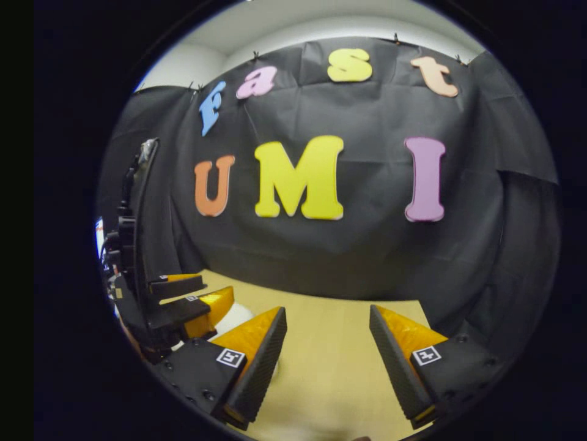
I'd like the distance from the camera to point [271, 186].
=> 77.6 centimetres
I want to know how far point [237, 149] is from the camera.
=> 86.2 centimetres
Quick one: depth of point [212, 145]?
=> 93.9 centimetres
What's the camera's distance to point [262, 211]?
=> 81.0 centimetres
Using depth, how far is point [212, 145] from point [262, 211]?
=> 55.9 centimetres
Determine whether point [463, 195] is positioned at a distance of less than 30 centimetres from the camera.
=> nope
